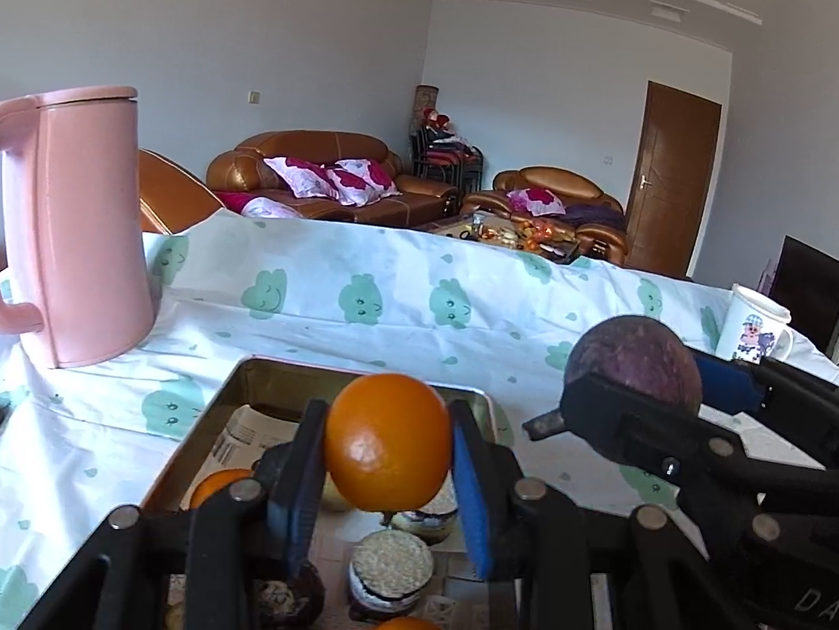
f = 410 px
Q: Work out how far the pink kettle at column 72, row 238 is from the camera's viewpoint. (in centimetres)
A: About 23.2 cm
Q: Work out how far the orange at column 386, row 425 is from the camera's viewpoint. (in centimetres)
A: About 9.7 cm
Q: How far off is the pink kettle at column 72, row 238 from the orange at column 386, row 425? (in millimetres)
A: About 278 mm
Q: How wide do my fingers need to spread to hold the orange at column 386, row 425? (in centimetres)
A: About 3.2 cm
